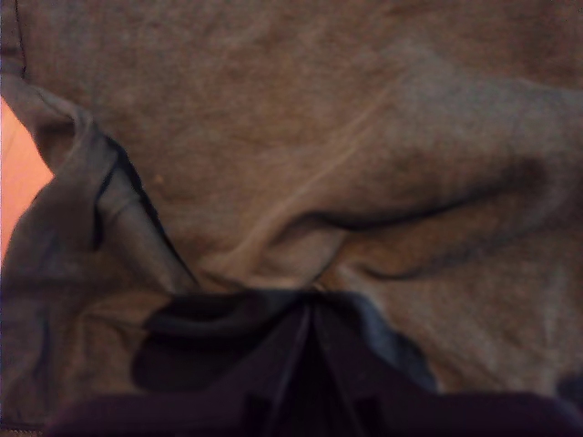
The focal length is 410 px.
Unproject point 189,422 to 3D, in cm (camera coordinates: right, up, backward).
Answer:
(-1.5, -2.5, -5.3)

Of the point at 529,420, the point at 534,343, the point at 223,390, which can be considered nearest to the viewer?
the point at 529,420

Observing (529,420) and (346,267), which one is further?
(346,267)

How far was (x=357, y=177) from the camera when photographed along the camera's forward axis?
0.398 feet

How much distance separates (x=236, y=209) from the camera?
13.2 cm

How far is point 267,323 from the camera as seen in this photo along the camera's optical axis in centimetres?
12.6

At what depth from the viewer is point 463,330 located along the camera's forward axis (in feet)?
0.394

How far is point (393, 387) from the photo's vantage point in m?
0.080

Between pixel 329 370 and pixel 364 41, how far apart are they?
0.102m

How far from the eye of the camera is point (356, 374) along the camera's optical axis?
0.280ft

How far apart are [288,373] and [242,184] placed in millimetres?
67

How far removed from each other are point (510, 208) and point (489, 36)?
5.4cm

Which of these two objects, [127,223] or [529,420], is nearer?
[529,420]

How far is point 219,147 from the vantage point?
0.450ft

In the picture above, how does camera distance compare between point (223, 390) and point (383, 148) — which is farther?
point (383, 148)

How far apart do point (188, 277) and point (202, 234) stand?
1.4 centimetres

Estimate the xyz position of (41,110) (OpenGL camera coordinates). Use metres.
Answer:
(-0.079, 0.035, -0.126)

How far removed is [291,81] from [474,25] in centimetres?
5.9

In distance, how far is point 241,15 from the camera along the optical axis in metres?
0.140

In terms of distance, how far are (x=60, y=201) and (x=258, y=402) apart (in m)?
0.089

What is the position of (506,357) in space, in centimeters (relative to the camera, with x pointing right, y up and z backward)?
(5.8, -3.7, -11.8)

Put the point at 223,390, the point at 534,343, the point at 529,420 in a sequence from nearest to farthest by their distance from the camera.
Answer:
the point at 529,420
the point at 223,390
the point at 534,343

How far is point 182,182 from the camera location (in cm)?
13.6
